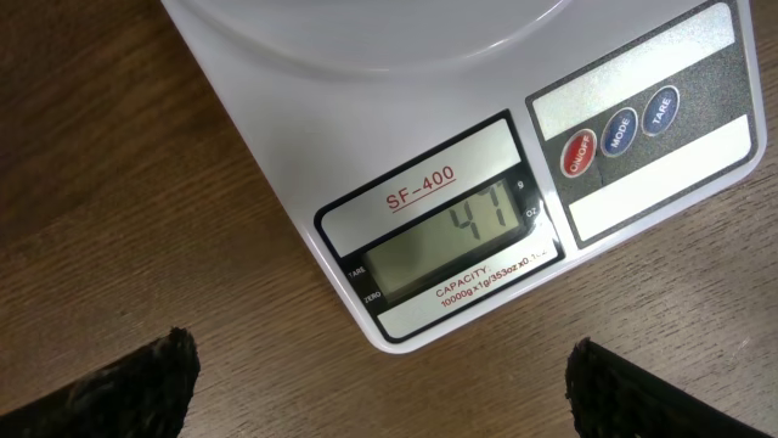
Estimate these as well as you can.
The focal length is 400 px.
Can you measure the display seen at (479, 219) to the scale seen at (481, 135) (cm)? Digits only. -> 2.7
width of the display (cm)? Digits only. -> 1.6
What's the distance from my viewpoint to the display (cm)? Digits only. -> 12.8
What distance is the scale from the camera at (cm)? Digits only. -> 12.0
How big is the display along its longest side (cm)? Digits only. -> 5.2
